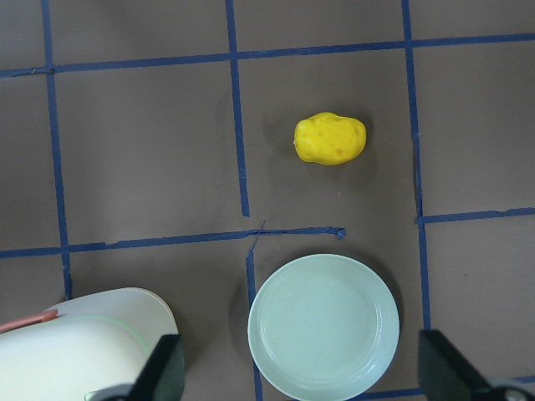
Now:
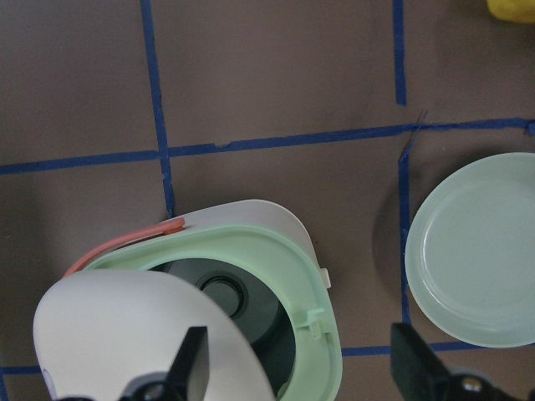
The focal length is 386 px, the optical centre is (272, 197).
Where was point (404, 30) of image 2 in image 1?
[246, 165]
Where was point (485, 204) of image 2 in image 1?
[308, 290]
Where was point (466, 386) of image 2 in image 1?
on the gripper
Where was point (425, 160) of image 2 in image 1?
[265, 257]
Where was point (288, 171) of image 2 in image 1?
[163, 264]
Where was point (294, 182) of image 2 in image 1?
[167, 272]
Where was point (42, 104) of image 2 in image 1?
out of view
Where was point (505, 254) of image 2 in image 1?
[326, 328]
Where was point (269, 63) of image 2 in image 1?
[149, 184]
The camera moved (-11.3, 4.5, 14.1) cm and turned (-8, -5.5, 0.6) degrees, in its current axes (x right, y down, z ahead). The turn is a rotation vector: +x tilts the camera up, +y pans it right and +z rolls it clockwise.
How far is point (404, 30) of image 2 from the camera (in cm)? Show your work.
In image 1: (246, 165)
Lens distortion: small
Corrected for the turn = (246, 165) rotated by (8, 5.5, -0.6) degrees = (282, 110)
Disparity in x = 282 - 404 = -122 px
Pixels from centre = 282 - 272 = 10 px
Depth = (focal length × move right - pixels from centre × move ahead) / disparity = (386 × (-11.3) - 10 × 14.1) / (-122) = (-4361.8 - 141) / (-122) = -4502.8 / (-122) = 36.9 cm
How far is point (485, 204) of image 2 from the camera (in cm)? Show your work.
In image 1: (308, 290)
Lens distortion: small
Corrected for the turn = (308, 290) rotated by (8, 5.5, -0.6) degrees = (345, 235)
Disparity in x = 345 - 485 = -140 px
Pixels from centre = 345 - 272 = 73 px
Depth = (focal length × move right - pixels from centre × move ahead) / disparity = (386 × (-11.3) - 73 × 14.1) / (-140) = (-4361.8 - 1029.3) / (-140) = -5391.1 / (-140) = 38.5 cm
